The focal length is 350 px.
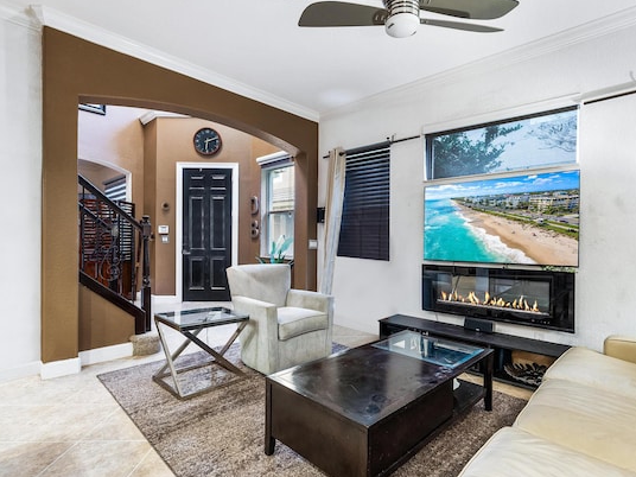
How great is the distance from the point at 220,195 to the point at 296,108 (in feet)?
8.21

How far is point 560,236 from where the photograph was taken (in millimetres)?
2671

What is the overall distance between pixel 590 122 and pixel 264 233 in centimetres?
488

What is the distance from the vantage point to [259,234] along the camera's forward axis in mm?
6279

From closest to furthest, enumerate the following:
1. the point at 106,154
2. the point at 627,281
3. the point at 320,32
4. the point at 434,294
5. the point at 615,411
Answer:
1. the point at 615,411
2. the point at 627,281
3. the point at 320,32
4. the point at 434,294
5. the point at 106,154

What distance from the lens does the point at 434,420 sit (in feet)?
5.86

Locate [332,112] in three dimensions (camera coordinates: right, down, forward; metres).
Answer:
(0.21, -1.66, 4.60)

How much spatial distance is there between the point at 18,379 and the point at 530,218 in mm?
4320

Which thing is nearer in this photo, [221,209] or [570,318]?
[570,318]

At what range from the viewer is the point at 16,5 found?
283 centimetres

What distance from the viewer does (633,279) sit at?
2.37 meters

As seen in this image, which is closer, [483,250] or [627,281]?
[627,281]

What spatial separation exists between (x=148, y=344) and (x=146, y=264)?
2.94 ft

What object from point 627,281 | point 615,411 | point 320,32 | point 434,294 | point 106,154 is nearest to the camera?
point 615,411

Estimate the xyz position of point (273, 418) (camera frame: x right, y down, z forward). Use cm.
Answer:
(-22, 92, 180)

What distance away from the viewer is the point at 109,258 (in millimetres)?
4001

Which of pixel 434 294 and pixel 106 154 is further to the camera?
pixel 106 154

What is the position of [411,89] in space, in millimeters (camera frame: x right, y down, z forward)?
(1015, -1610, 3731)

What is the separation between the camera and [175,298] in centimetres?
624

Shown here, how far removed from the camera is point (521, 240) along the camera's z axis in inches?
113

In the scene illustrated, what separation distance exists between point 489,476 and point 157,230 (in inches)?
247

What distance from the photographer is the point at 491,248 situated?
10.0 ft

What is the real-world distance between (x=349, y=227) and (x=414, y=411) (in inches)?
116
